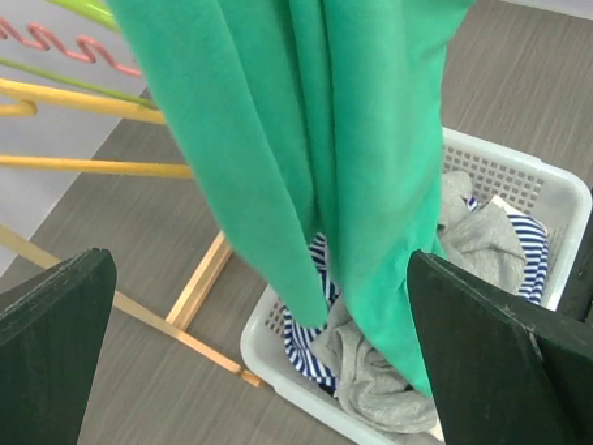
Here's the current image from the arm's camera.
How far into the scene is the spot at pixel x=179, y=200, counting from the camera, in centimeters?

77.8 cm

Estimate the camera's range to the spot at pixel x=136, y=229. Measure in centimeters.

77.3 cm

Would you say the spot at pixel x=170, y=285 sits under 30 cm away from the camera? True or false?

false

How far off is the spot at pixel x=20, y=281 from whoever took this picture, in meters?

0.778 m

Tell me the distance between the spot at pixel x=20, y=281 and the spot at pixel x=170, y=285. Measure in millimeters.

258 mm

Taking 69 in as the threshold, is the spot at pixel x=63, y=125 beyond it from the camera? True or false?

false

